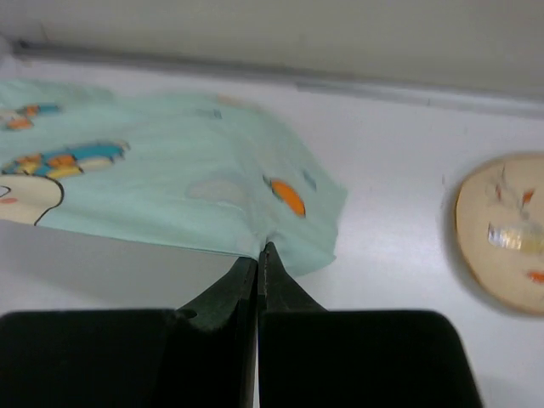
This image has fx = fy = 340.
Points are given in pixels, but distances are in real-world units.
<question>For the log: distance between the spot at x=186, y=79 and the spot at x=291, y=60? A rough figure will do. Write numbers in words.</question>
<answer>seven inches</answer>
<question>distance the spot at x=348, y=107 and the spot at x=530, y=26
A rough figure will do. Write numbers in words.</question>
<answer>nine inches</answer>
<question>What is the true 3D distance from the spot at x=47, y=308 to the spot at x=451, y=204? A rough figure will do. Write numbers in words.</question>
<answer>twenty-three inches</answer>
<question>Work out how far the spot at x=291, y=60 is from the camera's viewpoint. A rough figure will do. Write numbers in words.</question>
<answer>twenty-one inches</answer>
